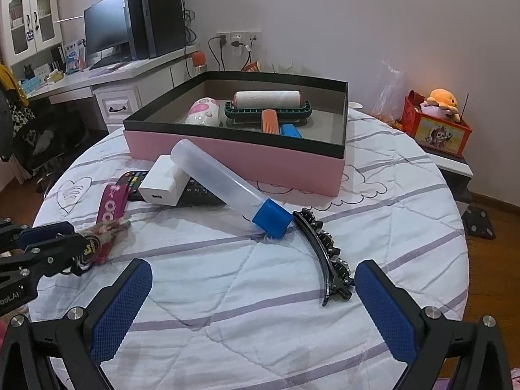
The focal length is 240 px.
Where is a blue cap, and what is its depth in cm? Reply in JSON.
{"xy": [272, 218], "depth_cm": 19.6}
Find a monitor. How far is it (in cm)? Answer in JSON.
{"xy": [106, 26], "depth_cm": 103.5}
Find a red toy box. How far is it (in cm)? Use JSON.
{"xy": [437, 128], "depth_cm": 80.2}
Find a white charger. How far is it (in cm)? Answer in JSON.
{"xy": [162, 187], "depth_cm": 21.2}
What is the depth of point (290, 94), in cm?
34.6
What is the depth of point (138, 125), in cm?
27.6
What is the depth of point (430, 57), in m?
0.761
